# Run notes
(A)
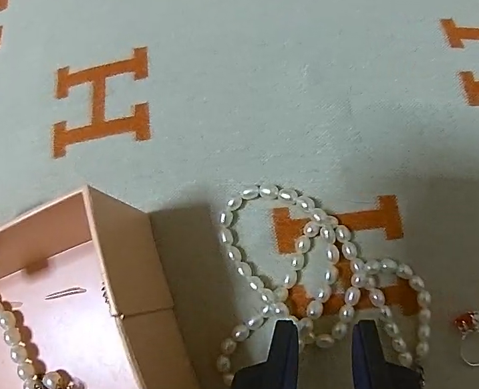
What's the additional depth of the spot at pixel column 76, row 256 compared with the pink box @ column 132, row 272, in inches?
1.3
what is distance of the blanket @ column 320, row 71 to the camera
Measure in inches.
6.1
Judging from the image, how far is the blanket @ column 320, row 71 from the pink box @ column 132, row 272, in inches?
4.0
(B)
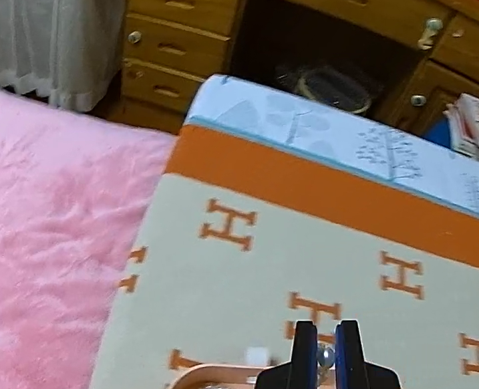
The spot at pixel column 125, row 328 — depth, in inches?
11.8
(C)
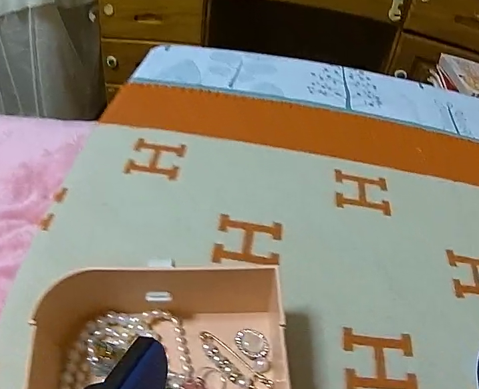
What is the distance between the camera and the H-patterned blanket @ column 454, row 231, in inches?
11.8
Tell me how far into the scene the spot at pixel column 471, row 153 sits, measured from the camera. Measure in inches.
15.0
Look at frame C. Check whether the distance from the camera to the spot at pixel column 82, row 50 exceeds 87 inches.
No.
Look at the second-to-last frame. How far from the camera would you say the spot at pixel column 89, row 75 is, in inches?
47.2
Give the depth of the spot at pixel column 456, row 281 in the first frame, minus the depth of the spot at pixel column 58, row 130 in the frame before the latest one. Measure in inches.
-17.7
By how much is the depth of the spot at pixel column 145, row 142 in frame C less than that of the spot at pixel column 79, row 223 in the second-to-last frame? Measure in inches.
5.3
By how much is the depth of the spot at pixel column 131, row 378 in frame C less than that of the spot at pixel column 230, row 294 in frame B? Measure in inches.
9.5
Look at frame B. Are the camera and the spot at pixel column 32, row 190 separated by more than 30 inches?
No.
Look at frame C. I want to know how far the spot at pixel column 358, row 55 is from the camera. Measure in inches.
43.9
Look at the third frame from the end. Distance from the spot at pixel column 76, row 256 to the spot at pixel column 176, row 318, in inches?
1.8
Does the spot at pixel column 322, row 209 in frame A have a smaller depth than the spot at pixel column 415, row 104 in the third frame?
Yes.
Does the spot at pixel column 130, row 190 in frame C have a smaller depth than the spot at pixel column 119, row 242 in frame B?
Yes.
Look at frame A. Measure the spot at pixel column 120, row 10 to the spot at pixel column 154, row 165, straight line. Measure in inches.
3.2
